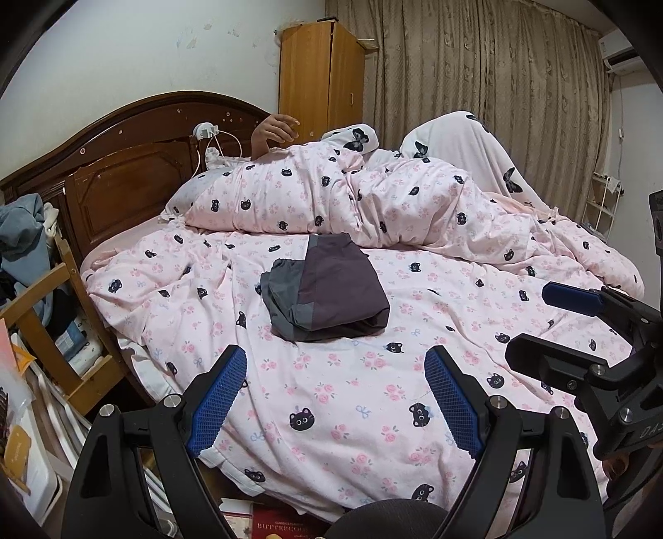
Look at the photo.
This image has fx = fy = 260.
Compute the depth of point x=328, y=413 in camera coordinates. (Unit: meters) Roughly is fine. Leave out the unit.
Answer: 0.27
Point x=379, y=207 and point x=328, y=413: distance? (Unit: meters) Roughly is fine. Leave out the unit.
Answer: 0.49
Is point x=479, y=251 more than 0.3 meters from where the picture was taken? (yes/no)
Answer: yes
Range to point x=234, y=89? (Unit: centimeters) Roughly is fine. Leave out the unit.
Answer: 117
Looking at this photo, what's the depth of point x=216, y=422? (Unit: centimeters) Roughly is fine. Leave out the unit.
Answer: 8
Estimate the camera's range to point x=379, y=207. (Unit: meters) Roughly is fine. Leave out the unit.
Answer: 0.60
